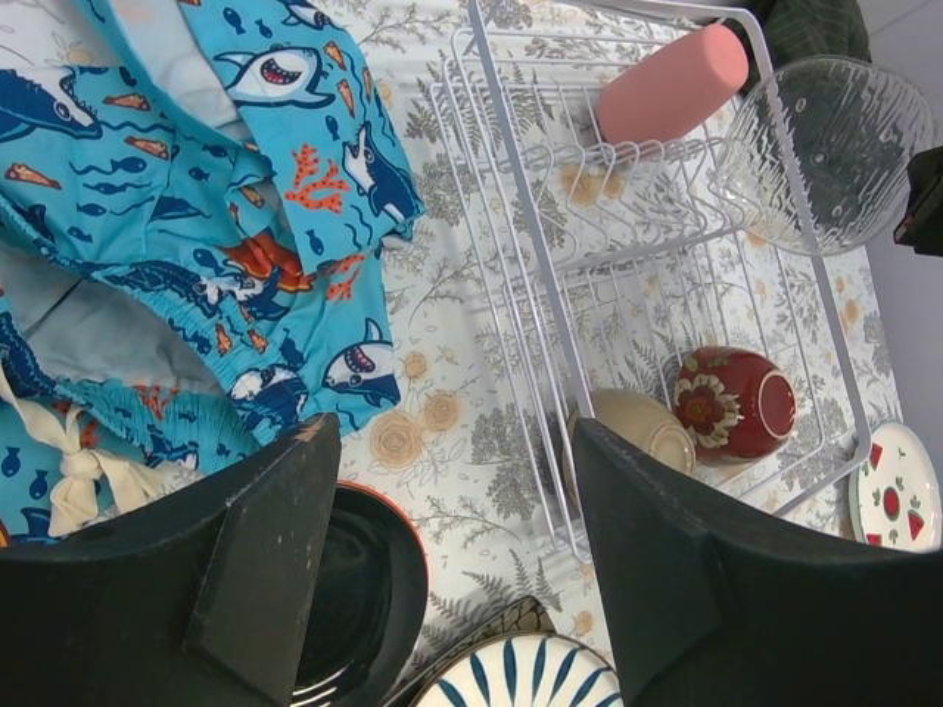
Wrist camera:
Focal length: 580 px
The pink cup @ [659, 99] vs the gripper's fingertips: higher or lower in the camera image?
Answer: Higher.
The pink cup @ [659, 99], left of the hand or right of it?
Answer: Right.
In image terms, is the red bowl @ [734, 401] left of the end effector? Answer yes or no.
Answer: No.
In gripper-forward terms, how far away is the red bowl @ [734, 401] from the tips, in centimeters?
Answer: 20.1cm.
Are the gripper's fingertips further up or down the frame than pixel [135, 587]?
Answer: Up.
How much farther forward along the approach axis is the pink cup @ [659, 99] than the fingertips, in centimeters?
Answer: 38.0cm.
